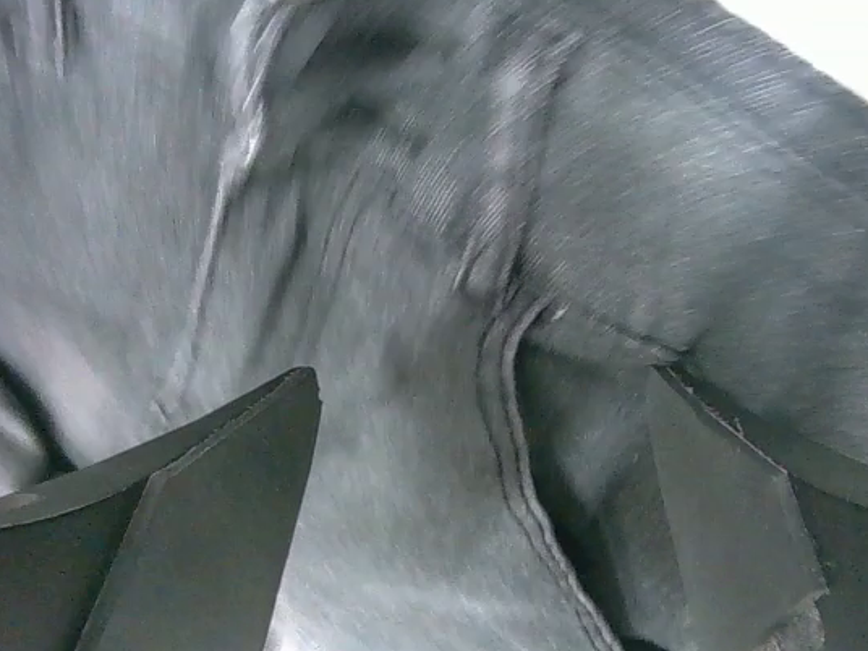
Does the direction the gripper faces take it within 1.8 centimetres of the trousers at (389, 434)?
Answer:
No.
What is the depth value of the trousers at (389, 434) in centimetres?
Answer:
17.1
